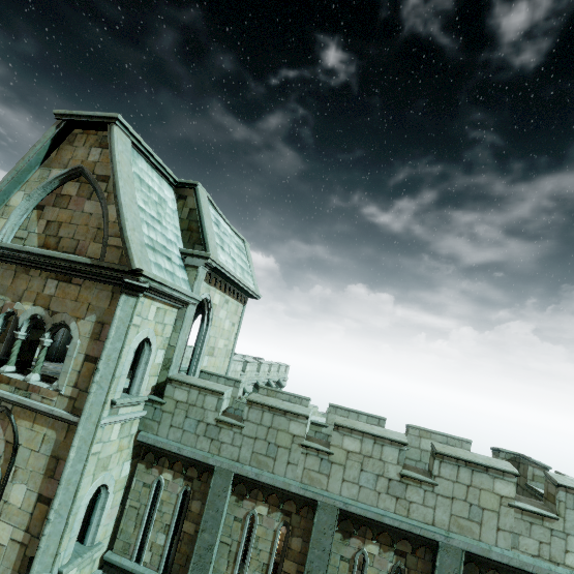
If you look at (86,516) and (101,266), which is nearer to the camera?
(101,266)

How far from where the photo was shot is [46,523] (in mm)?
7969

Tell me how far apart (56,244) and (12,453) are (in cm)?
602

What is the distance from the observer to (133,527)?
1014cm

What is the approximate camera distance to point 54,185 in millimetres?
10582

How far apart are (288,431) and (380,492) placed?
9.76 ft

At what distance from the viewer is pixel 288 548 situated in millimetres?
9183

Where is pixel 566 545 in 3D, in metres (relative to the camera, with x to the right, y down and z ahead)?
(6.81, 6.32, 7.90)

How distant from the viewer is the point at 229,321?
16.5m

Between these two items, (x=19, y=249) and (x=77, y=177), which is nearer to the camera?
(x=19, y=249)

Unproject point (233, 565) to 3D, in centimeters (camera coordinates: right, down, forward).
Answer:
(-157, 809, 935)

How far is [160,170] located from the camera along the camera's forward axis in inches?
483

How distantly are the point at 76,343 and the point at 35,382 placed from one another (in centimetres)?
156

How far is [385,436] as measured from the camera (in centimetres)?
920

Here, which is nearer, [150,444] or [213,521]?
[213,521]

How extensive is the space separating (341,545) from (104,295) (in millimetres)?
9699

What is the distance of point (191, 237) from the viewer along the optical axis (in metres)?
12.8

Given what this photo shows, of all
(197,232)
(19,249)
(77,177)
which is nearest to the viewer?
(19,249)

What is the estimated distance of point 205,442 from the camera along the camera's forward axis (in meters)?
10.2

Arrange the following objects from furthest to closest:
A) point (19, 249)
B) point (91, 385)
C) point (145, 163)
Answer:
point (145, 163)
point (19, 249)
point (91, 385)

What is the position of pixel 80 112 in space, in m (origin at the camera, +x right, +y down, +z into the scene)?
(-6.34, -5.32, 10.28)

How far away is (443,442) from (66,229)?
14.7 m

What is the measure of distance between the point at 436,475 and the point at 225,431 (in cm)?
612
